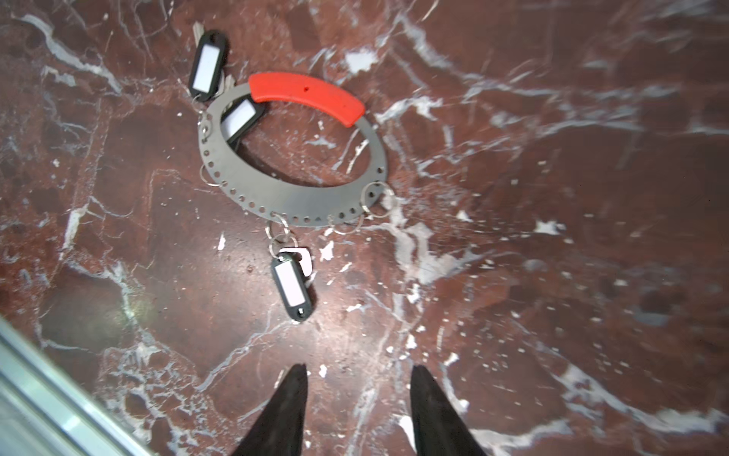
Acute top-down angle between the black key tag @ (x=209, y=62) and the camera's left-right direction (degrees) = 70
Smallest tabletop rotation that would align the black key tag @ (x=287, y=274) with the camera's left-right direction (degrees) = 68
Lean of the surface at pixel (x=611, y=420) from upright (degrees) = 90
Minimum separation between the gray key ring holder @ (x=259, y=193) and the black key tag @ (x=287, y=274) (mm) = 20
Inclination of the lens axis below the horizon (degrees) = 82
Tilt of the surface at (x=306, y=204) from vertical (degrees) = 85
